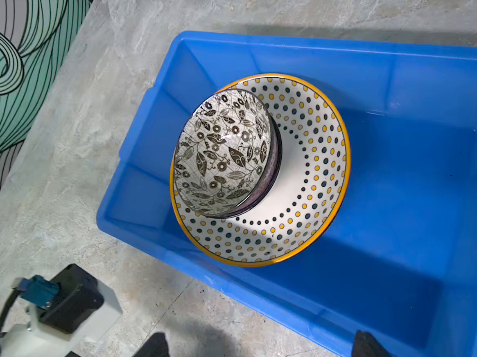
Query: Toward the leaf-print bowl at (x=227, y=156): must the blue bin at (x=412, y=270) shift left or right in the frame?
a. right
b. left
Result: b. left
Query: In the picture, would the blue bin at (x=412, y=270) be moved right or left to get to the dotted plate at (x=254, y=239)?
a. right
b. left
Result: b. left
Query: Would advancing the gripper 80 millimetres along its pointing direction leave the fingertips short of the point level with the dotted plate at (x=254, y=239)?
a. Yes
b. No
Result: a. Yes
Query: Compared to the blue bin at (x=412, y=270), which way vertically is the leaf-print bowl at (x=227, y=156) in the image, down or up?
a. up
b. down
Result: a. up
